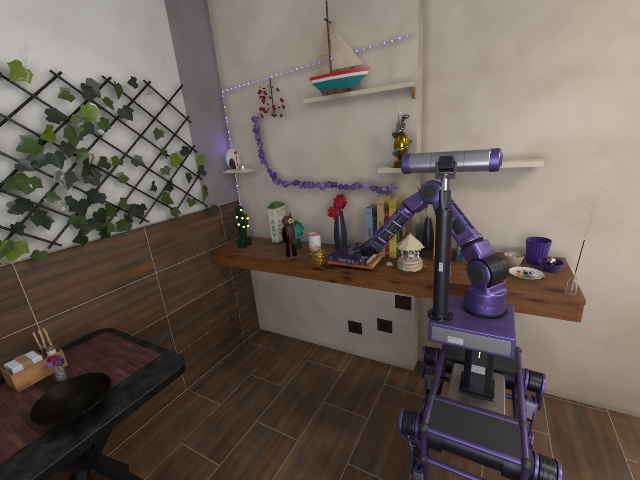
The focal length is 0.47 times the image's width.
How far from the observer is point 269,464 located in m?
1.635

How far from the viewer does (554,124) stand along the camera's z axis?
1.519 meters

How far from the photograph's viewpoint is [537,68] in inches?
58.52

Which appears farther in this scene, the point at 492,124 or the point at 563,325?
the point at 563,325

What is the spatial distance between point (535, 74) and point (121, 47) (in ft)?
6.951

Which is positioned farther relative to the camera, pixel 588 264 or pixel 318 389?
pixel 318 389

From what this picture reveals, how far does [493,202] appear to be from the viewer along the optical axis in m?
1.747

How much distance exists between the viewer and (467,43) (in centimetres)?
158.7

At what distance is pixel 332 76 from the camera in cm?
176.1

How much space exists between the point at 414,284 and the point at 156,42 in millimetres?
2015

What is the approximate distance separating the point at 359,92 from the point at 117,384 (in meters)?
1.805

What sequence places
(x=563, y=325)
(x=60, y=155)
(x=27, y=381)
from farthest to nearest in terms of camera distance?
(x=563, y=325), (x=60, y=155), (x=27, y=381)

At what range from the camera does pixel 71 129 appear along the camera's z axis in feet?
4.792

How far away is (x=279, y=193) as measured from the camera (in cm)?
229.5

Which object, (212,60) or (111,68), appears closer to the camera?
(111,68)

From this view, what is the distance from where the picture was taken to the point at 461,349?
1453 mm

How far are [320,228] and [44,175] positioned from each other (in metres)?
1.508

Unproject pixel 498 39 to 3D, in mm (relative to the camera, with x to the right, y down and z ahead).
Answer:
(877, -985, 1523)

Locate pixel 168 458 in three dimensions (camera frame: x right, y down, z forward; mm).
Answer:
(-837, 1207, 1714)

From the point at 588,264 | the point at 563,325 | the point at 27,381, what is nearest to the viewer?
the point at 27,381

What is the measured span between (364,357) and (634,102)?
209.1 cm

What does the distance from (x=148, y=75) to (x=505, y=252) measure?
223.1 cm

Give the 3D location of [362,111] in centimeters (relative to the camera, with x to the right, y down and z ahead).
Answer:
(25.0, -75.6, 182.5)
